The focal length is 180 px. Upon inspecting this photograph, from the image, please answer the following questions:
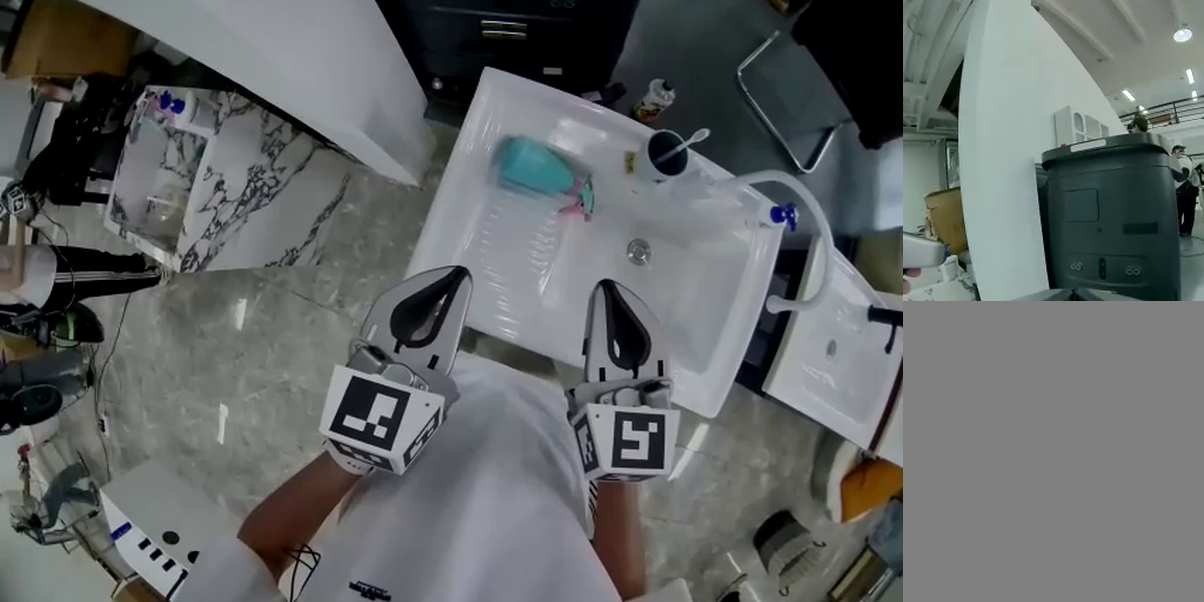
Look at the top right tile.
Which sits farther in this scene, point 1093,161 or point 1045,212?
point 1045,212

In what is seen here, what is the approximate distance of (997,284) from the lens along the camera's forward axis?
48.6cm

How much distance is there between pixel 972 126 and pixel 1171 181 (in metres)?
0.73

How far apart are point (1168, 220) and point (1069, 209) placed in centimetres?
37.3

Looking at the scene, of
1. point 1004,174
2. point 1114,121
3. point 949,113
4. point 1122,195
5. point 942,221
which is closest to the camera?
point 1122,195

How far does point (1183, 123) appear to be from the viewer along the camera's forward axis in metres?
4.45

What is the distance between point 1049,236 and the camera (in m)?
0.73

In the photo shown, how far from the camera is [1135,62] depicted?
5192mm

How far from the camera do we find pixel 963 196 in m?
0.68

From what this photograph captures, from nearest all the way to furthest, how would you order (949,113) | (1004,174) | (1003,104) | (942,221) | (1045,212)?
(1004,174), (1003,104), (1045,212), (942,221), (949,113)

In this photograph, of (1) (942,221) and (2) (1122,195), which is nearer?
(2) (1122,195)

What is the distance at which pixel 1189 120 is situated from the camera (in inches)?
172.29

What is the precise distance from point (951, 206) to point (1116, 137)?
60.90 inches

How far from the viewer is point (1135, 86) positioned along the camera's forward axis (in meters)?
5.53

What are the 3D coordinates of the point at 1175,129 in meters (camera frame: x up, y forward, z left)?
(0.782, 4.592, -3.461)

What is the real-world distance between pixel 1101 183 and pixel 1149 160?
190 millimetres

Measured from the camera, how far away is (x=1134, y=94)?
566.8 cm

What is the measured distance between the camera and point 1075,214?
0.65 m

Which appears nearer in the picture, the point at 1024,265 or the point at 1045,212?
the point at 1024,265

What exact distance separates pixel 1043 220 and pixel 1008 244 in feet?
0.83

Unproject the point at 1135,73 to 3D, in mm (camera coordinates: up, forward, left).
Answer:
(2528, 5305, -2437)

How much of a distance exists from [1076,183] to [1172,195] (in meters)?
0.36

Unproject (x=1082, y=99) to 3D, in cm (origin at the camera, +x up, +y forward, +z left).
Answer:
(75.3, 264.1, -40.3)
